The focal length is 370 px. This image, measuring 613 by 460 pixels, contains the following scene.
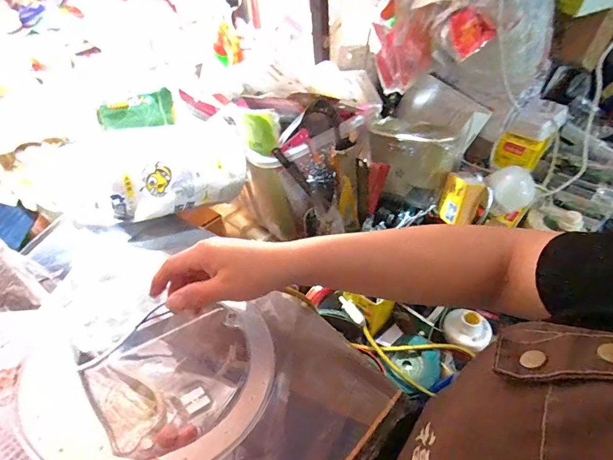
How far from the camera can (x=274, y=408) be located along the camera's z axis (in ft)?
1.17

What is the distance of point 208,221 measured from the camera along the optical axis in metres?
0.72

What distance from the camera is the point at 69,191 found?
0.56m

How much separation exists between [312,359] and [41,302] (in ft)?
1.04

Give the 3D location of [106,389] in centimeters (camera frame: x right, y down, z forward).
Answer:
(-19.6, 15.6, 35.3)

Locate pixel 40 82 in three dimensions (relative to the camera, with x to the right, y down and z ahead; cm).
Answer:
(-150.0, -82.8, 210.7)

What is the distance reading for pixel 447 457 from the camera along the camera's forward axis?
22.9 centimetres

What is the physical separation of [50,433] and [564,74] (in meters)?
1.10

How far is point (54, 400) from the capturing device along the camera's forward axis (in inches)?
11.80

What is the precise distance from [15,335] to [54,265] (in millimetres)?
134

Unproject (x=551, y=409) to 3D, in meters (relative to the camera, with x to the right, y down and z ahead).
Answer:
(0.139, 0.102, 0.205)

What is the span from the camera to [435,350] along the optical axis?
600mm

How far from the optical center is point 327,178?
57.4 centimetres

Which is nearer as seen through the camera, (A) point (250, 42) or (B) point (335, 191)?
(B) point (335, 191)

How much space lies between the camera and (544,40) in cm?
57.1

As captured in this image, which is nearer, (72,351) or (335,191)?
(72,351)

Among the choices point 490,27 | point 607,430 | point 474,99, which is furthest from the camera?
point 474,99

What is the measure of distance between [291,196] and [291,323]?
304 mm

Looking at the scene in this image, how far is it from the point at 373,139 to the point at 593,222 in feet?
1.55

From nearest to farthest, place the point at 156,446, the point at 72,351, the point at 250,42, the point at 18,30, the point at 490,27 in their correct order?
the point at 156,446, the point at 72,351, the point at 490,27, the point at 250,42, the point at 18,30

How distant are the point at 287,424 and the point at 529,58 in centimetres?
61.6

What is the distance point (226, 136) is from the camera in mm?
585

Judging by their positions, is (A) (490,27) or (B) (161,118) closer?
(A) (490,27)
